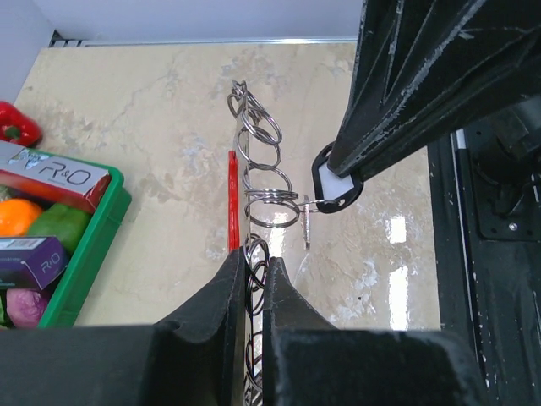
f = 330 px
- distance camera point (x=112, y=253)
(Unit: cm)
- 45.5cm
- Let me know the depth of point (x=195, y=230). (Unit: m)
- 0.455m
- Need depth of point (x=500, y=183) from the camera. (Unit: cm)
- 41.7cm
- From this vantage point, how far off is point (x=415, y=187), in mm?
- 445mm
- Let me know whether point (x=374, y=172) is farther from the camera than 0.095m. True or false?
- true
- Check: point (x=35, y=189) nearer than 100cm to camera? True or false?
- true
